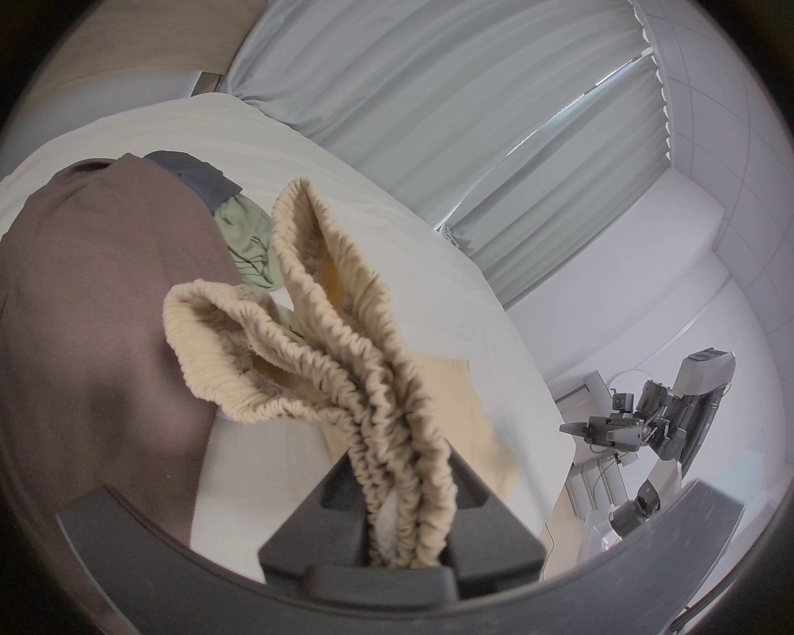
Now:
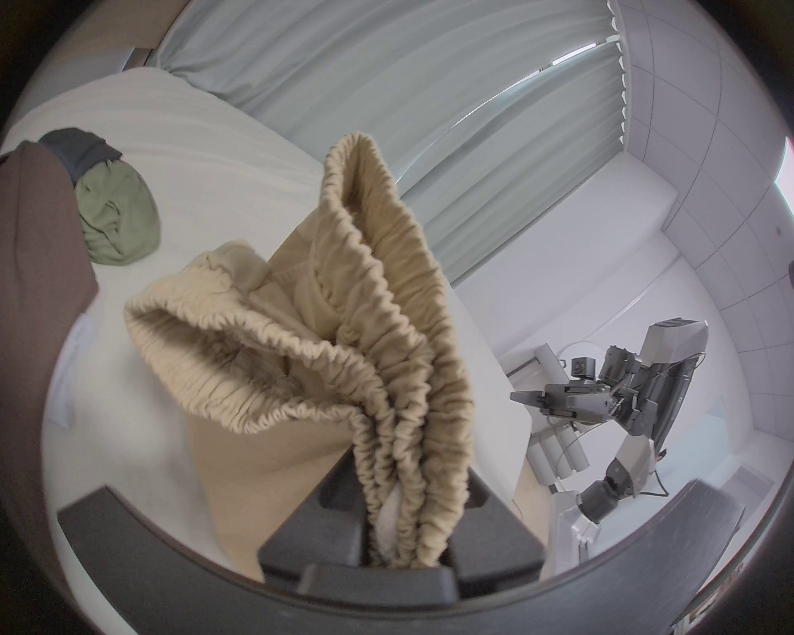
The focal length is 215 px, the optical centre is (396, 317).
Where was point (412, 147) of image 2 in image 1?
[470, 176]
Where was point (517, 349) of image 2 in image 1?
[567, 374]
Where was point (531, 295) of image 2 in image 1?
[584, 320]
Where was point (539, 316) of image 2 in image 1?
[591, 342]
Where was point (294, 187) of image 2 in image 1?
[375, 221]
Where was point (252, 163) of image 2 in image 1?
[339, 199]
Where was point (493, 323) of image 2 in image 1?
[544, 347]
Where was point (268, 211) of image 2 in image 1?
[363, 248]
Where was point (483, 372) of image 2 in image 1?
[534, 395]
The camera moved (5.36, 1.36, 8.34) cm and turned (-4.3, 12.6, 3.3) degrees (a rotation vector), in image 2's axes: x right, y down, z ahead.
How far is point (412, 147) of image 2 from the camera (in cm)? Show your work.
Match in image 1: (470, 176)
Lens distortion: too large to triangulate
Depth ≈ 100.4 cm
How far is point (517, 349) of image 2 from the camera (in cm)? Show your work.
Match in image 1: (567, 374)
Lens distortion: too large to triangulate
Depth ≈ 227.0 cm
